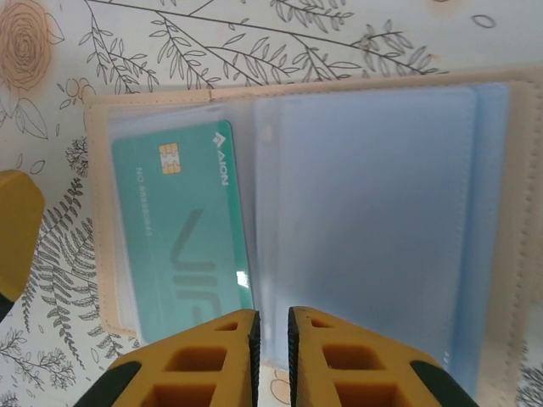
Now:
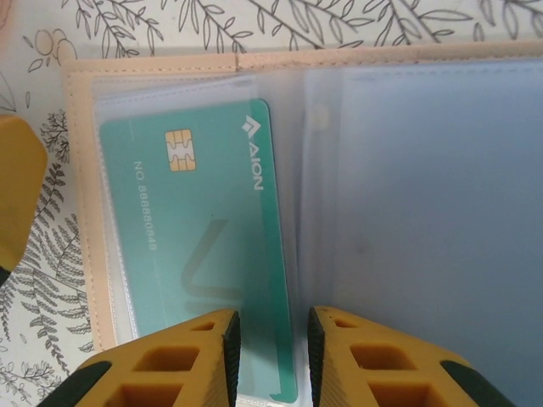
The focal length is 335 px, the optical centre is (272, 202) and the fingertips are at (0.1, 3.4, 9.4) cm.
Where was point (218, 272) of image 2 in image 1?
[197, 250]
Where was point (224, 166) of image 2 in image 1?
[200, 169]
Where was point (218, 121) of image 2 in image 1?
[196, 136]
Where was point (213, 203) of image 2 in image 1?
[193, 198]
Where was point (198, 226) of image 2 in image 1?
[182, 215]
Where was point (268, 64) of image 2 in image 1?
[232, 96]
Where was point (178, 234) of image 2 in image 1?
[168, 224]
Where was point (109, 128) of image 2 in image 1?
[119, 144]
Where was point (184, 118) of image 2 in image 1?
[172, 135]
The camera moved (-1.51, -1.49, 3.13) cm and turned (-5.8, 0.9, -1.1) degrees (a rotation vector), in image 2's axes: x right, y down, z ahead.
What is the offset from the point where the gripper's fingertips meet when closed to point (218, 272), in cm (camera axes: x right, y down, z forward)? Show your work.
Match in image 1: (197, 250)
Lens distortion: small
With the camera's turn undone = (197, 250) rotated by (5.8, -0.9, 1.1) degrees = (192, 214)
Parallax in y = 214 - 272 = -58 px
Pixels from centre = 214 - 202 = 12 px
Depth = (focal length * move down - pixels from centre * move ahead) / parallax = (335 * (-1.49) - 12 * 3.13) / (-58) = (-499.15 - 37.56) / (-58) = -536.71 / (-58) = 9.3 cm
Right of the camera = (x - centre x) * depth / focal length = (218 - 272) * 9.3 / 335 = -1.5 cm
Down from the camera = (y - centre y) * depth / focal length = (272 - 202) * 9.3 / 335 = 1.9 cm
From the fingertips = (right, down, depth) - fingertips = (-1.5, 1.9, 9.3) - (0.1, 3.4, 9.4) = (-1.6, -1.5, -0.1) cm
Between the fingers? maybe
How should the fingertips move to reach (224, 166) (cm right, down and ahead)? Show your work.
Match in image 1: (200, 169)
Lens distortion: small
With the camera's turn undone = (200, 169) rotated by (5.8, -0.9, 1.1) degrees = (194, 133)
Parallax in y = 133 - 166 = -33 px
Pixels from centre = 133 - 202 = -69 px
Depth = (focal length * move down - pixels from centre * move ahead) / parallax = (335 * (-1.49) - (-69) * 3.13) / (-33) = (-499.15 - (-215.97)) / (-33) = -283.18 / (-33) = 8.6 cm
Right of the camera = (x - centre x) * depth / focal length = (224 - 272) * 8.6 / 335 = -1.2 cm
Down from the camera = (y - centre y) * depth / focal length = (166 - 202) * 8.6 / 335 = -0.9 cm
From the fingertips = (right, down, depth) - fingertips = (-1.2, -0.9, 8.6) - (0.1, 3.4, 9.4) = (-1.3, -4.3, -0.8) cm
Between the fingers? no
